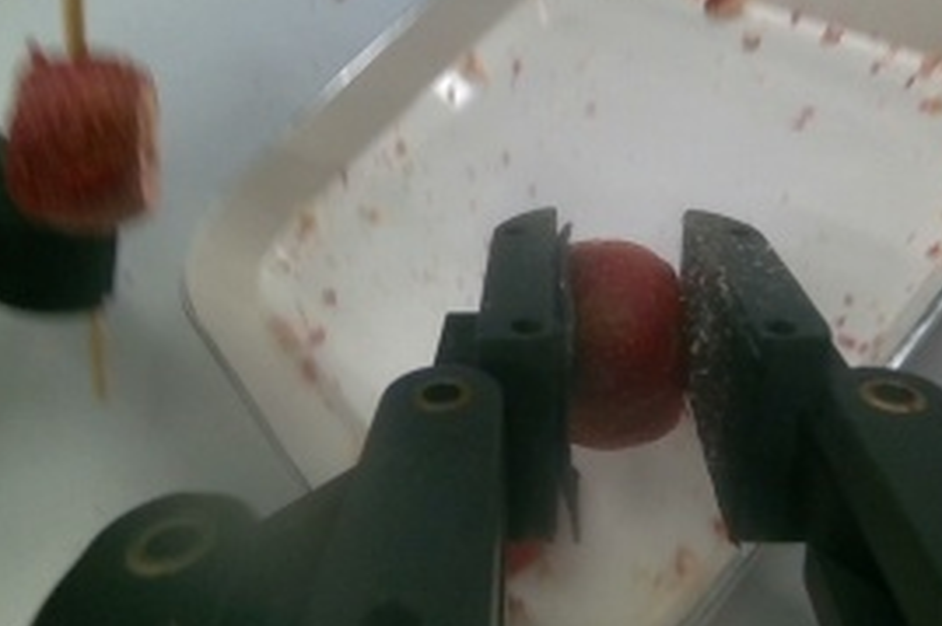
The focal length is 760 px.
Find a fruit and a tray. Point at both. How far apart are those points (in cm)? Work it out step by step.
Fruit: pixel (621, 278), depth ≈ 10.0 cm
Tray: pixel (670, 61), depth ≈ 17.9 cm
Gap across the image ≈ 4.9 cm
Depth gap = 17.9 - 10.0 = 7.9 cm
Straight-line distance = sqrt(gap across the image^2 + depth gap^2) = sqrt(4.9^2 + 7.9^2) = 9.3 cm
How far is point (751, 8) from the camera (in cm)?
17.9
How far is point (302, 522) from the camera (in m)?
0.064
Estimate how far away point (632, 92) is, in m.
0.179
